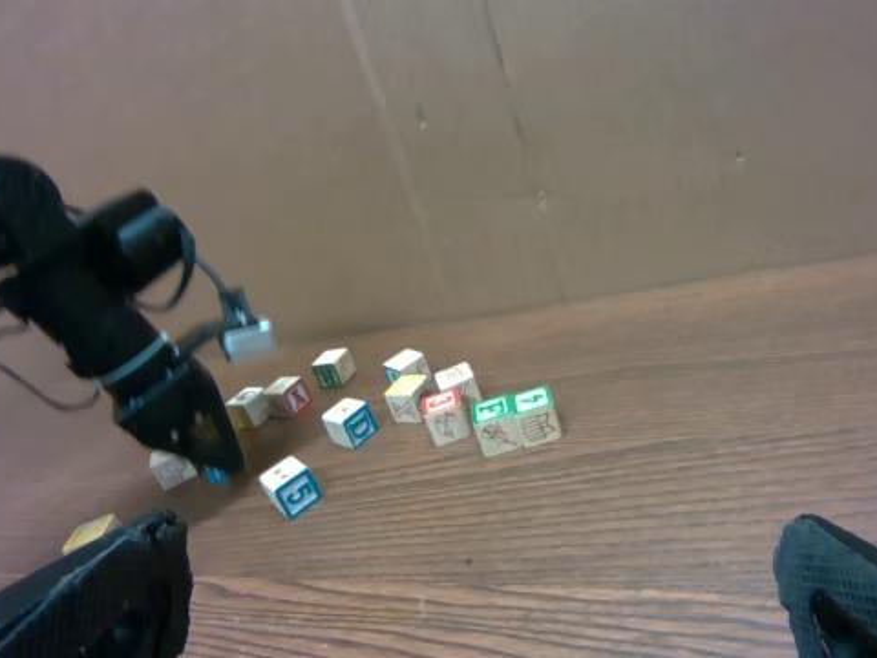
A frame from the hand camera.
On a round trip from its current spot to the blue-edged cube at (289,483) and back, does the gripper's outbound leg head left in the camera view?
Yes.
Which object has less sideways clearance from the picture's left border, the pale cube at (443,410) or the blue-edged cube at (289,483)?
The blue-edged cube.
